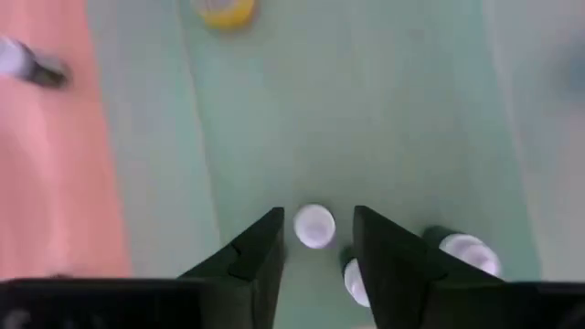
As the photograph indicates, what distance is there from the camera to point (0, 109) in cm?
18.1

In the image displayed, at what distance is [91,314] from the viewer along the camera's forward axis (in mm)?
35

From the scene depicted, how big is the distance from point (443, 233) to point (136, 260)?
173 mm

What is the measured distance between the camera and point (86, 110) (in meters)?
0.177

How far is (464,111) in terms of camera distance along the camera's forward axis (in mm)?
161

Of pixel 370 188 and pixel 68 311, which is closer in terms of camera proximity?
pixel 68 311

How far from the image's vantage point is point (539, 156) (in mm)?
156

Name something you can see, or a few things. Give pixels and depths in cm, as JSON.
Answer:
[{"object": "upright white-capped bottle", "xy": [315, 225], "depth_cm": 13.7}]

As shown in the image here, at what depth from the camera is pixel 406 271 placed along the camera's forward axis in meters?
0.067

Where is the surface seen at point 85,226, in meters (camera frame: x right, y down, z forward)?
(-0.125, 0.035, 0.174)

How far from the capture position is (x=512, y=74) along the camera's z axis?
0.160m

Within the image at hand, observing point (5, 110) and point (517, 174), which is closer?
point (517, 174)

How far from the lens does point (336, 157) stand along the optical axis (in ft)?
0.541

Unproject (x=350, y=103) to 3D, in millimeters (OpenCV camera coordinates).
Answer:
(31, -36, 166)

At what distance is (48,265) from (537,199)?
279 millimetres

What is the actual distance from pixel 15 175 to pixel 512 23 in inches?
11.91

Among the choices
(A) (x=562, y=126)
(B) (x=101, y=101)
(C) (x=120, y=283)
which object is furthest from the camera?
(B) (x=101, y=101)

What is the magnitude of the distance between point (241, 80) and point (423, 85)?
0.102 m
